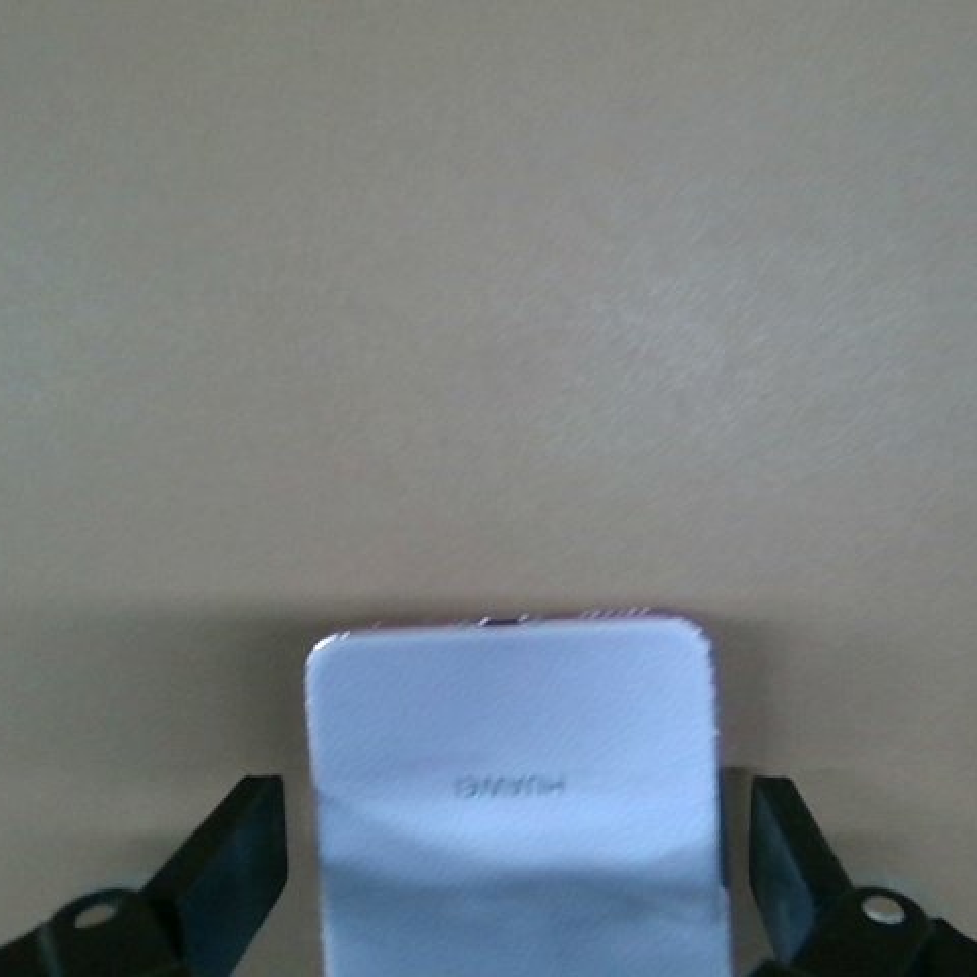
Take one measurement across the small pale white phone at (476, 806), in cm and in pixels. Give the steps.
Real size ≈ 7.0 cm
Opposite edges: (317, 815), (715, 793)
Apparent size = √((715 − 317)² + (815 − 793)²) = 399 px
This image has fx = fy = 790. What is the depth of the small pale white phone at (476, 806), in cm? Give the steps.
Distance from the camera = focal length × real size ÷ apparent size = 790 × 7.0 ÷ 399 = 13.9 cm
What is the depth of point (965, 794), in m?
0.153
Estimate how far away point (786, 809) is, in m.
0.135
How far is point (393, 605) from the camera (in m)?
0.154
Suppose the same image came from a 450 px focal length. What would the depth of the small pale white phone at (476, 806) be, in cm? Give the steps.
Distance from the camera = focal length × real size ÷ apparent size = 450 × 7.0 ÷ 399 = 7.9 cm
